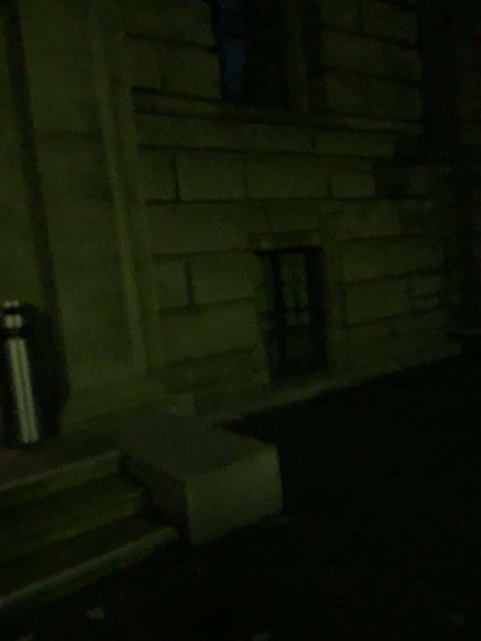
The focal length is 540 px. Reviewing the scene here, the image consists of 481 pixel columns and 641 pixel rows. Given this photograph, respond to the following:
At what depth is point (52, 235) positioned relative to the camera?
4207 mm

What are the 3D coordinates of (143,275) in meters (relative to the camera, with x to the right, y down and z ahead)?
(-0.89, -0.35, 4.98)

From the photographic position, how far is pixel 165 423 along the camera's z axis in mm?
4027

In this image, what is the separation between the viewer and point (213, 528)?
3117mm

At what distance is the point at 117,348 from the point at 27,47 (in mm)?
2432

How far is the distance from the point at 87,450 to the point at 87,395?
0.75 meters

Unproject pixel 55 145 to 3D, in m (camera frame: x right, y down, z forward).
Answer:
(-1.43, -1.30, 4.22)

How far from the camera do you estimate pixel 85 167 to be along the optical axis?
4340 mm

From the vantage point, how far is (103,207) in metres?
4.44

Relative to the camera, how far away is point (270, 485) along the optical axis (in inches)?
133

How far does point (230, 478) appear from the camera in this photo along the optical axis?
319cm

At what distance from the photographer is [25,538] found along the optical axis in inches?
116

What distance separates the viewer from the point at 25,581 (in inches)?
108

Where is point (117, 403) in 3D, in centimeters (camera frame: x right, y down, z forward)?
(-101, 75, 452)
